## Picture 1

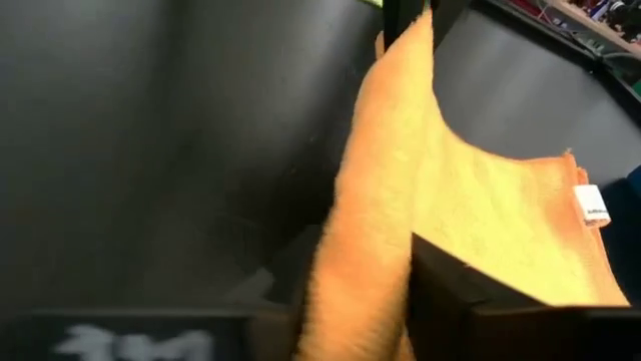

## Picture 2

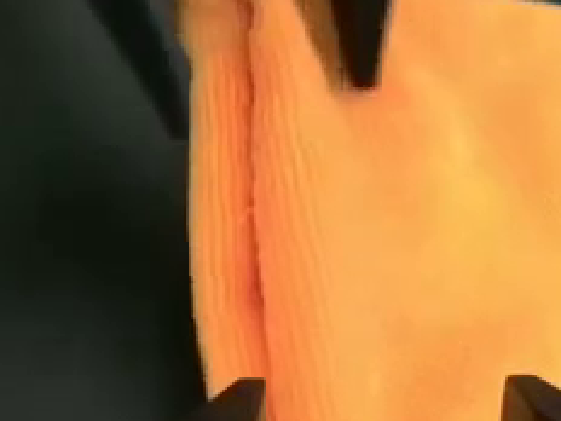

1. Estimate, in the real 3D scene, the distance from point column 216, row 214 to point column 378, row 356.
4.2 centimeters.
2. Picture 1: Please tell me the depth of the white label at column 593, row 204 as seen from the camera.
17.4 centimeters.
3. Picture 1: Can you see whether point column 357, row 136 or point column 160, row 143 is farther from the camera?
Point column 160, row 143.
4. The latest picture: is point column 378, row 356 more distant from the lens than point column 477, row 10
Nope.
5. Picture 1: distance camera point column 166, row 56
16.0 centimeters.
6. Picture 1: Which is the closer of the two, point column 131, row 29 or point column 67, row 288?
Point column 67, row 288.
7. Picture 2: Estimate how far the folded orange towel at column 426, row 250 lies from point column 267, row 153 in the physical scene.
4.2 centimeters.
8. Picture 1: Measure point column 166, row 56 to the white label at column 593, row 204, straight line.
23.7 centimeters.
